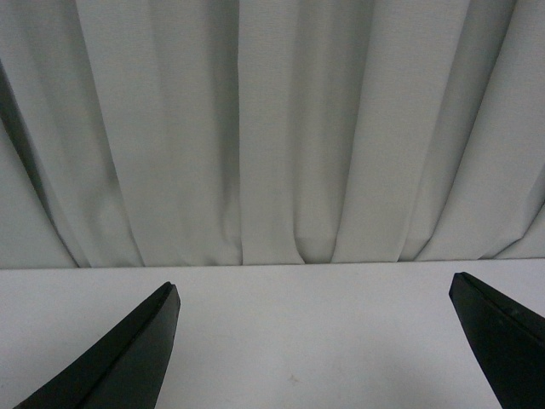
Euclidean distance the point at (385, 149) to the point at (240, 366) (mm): 275
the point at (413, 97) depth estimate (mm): 327
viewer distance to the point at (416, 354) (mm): 366
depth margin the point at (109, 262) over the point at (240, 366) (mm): 127
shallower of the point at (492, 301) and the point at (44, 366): point at (492, 301)
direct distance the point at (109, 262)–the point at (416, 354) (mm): 416
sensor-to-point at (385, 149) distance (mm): 358
